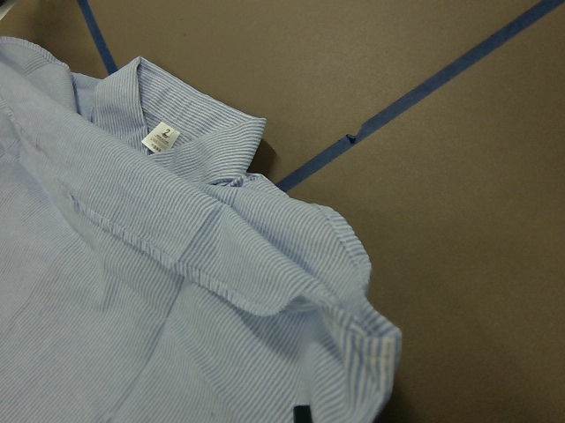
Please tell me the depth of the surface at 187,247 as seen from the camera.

About 237 millimeters.

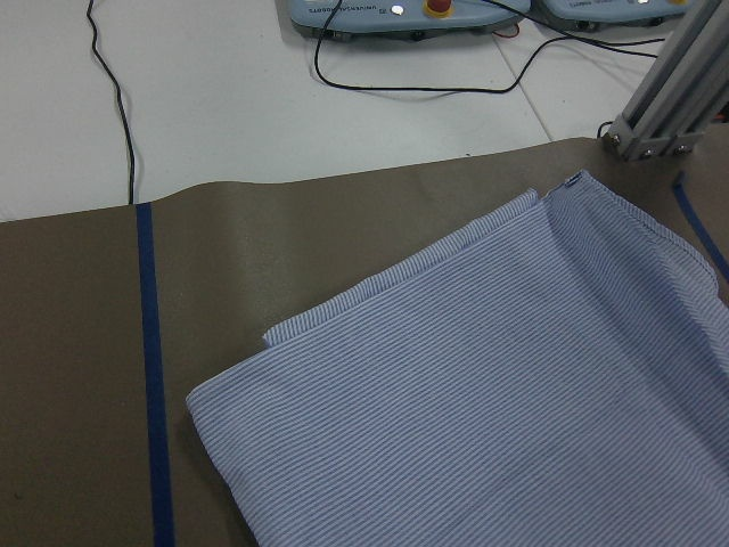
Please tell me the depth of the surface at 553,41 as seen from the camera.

About 675 millimeters.

